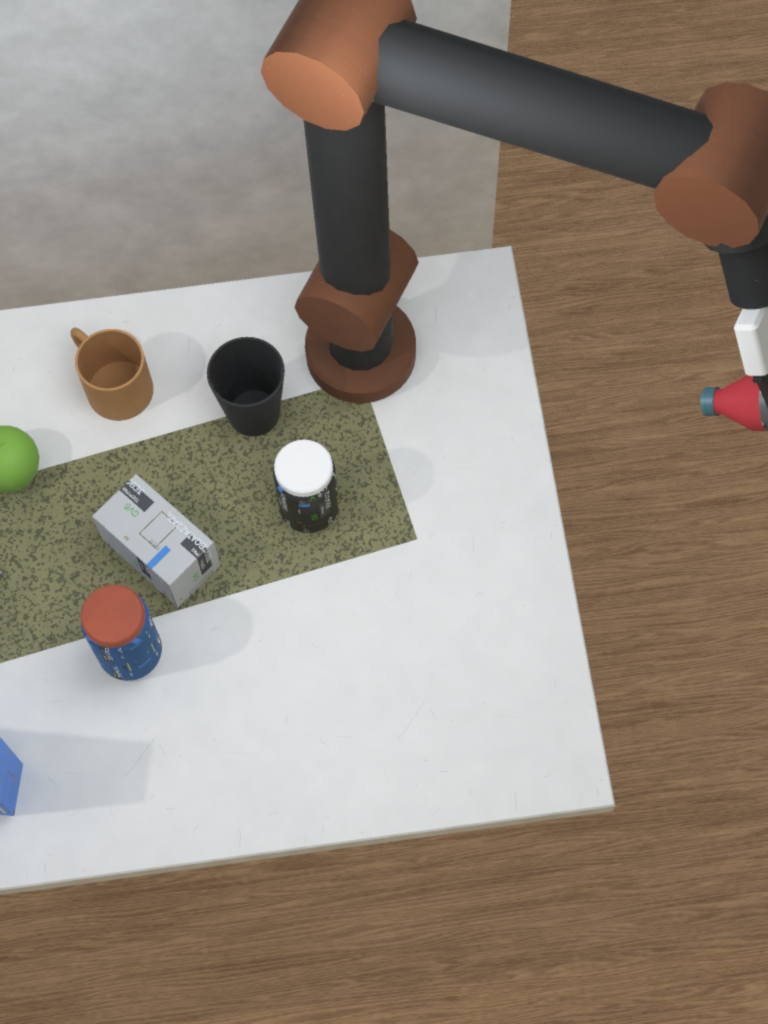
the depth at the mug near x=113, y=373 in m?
~2.15 m
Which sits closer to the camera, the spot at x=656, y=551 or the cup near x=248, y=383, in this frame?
The cup near x=248, y=383
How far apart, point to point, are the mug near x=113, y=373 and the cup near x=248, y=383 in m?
~0.17 m
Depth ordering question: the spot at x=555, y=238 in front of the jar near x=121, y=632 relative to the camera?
No
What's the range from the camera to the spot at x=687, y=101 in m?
~3.31 m
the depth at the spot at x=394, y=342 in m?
~2.12 m
